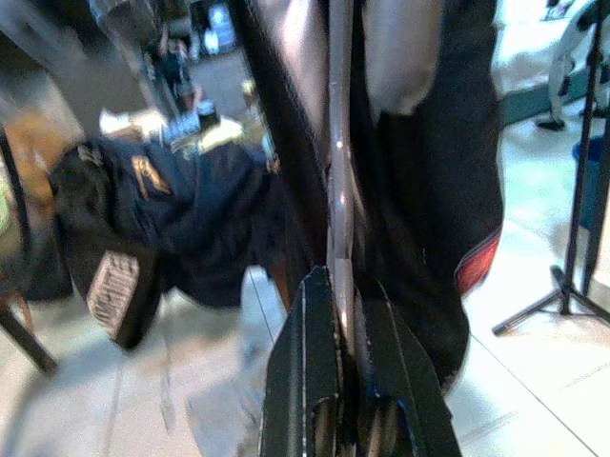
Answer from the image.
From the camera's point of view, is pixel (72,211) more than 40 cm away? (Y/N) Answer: Y
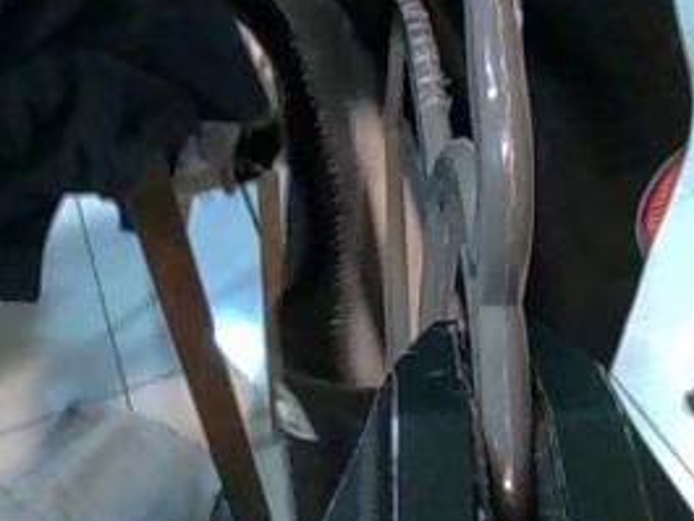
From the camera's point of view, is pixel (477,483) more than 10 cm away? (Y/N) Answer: N
